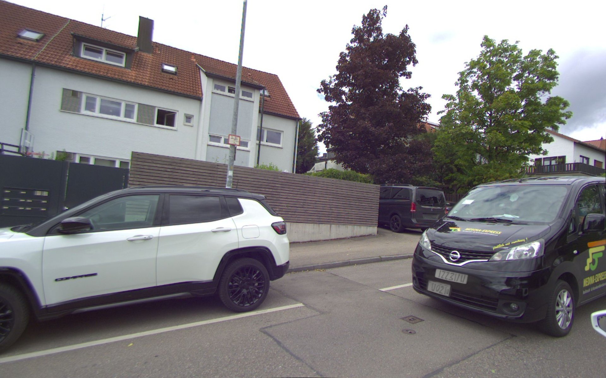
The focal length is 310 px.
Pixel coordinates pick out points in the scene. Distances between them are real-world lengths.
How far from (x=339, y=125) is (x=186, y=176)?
38.4 ft

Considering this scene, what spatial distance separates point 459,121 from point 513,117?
269cm

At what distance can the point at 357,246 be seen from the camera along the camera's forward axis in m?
8.84

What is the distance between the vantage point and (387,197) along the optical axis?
1318cm

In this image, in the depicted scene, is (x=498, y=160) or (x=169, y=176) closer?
(x=169, y=176)

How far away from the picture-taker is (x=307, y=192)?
407 inches

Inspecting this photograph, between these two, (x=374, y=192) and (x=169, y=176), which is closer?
(x=169, y=176)

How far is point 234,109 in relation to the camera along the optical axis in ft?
21.4

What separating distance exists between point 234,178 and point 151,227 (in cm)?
549

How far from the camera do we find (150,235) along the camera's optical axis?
143 inches

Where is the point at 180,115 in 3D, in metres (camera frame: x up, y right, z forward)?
(3.80, -6.50, 16.19)

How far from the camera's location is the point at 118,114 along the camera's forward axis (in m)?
17.7

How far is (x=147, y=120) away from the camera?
15.5 m

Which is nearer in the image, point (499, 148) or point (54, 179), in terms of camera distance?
point (54, 179)

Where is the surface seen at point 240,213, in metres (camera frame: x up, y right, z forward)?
(-0.29, -0.90, 4.31)

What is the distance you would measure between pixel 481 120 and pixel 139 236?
64.4 ft

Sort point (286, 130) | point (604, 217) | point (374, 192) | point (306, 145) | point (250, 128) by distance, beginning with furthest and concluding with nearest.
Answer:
point (306, 145)
point (286, 130)
point (250, 128)
point (374, 192)
point (604, 217)

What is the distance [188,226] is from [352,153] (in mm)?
14569

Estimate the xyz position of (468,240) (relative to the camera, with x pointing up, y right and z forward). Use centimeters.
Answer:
(-68, 235, 446)

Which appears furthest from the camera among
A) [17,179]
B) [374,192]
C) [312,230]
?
[374,192]

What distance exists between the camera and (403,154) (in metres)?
16.5

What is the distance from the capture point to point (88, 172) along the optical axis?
731cm

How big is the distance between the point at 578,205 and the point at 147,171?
336 inches
